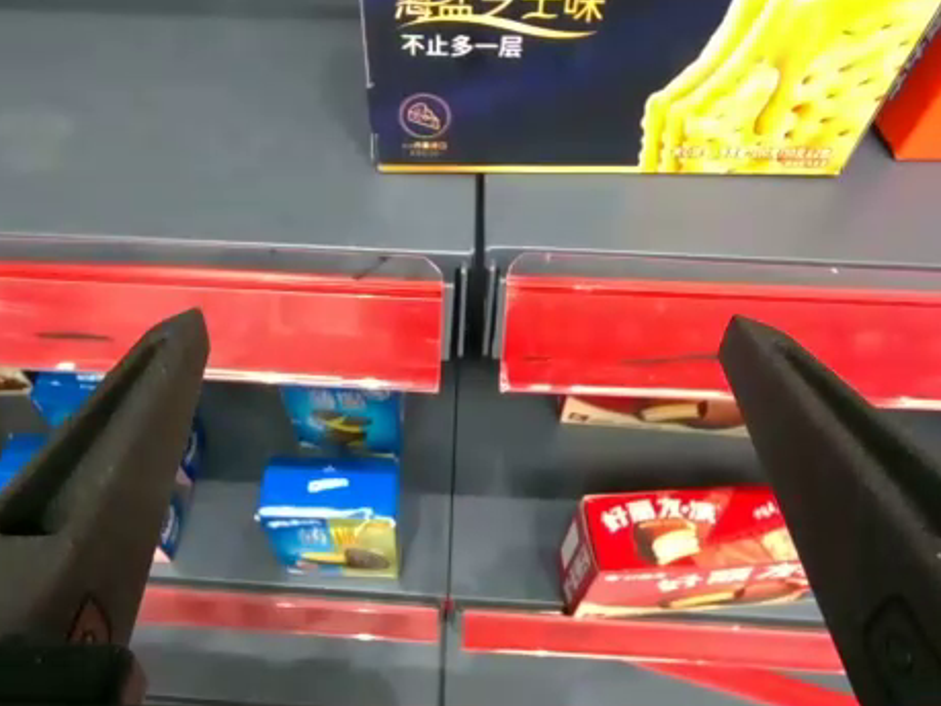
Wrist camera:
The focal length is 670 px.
To fix the centring error on the red strip, should the camera be rotated right or left?
a) right
b) left
Answer:
a)
If the photo were mistakenly rotated 180 degrees and then flipped top-to-bottom, which side of centre would the red strip be on, left or right?
a) left
b) right
Answer:
a)
